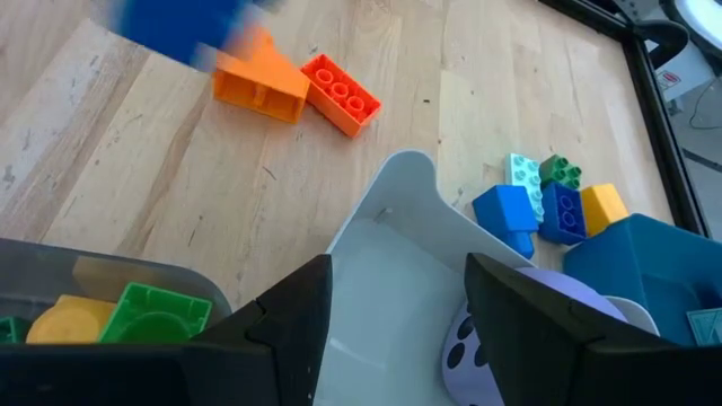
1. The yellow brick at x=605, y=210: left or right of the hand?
right
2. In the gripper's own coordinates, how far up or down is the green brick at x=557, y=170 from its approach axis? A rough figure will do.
3 centimeters down
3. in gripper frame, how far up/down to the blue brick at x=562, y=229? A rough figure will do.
7 centimeters down
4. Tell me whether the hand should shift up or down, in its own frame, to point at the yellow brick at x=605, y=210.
down
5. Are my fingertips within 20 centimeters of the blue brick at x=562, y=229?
no
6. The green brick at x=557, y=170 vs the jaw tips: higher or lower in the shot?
higher
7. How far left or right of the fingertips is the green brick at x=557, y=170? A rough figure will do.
17 centimeters to the right
